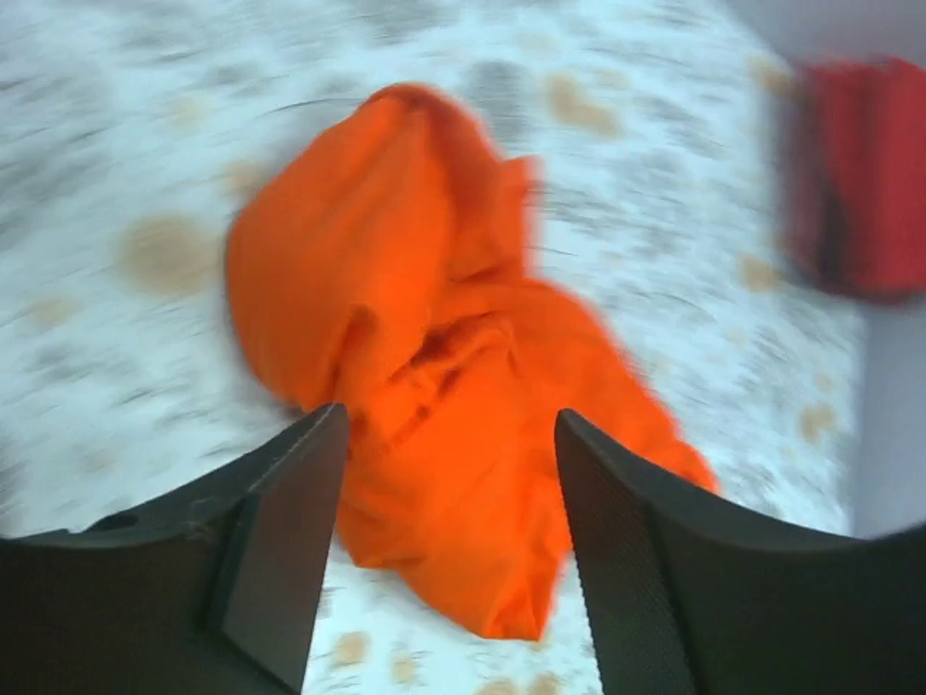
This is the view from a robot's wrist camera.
Q: How big is the sideways gap from the hand to the orange cloth at (384, 297), and which way? I need it in cm. No need to be exact.
A: 3 left
Q: how far ahead of the gripper tips is the orange cloth at (384, 297) along its axis
I need it in cm. No need to be exact.
A: 10
